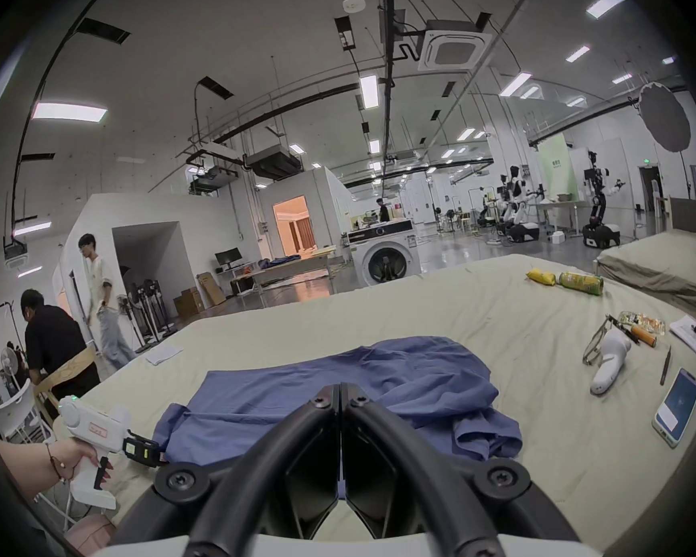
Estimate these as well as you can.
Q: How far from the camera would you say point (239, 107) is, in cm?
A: Around 479.2 centimetres.
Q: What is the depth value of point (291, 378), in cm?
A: Around 46.4 centimetres.
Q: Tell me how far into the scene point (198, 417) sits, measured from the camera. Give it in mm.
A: Around 358 millimetres.
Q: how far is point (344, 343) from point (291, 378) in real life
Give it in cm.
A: Around 17.9 centimetres.
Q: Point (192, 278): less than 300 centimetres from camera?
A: No.
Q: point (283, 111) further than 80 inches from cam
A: Yes.
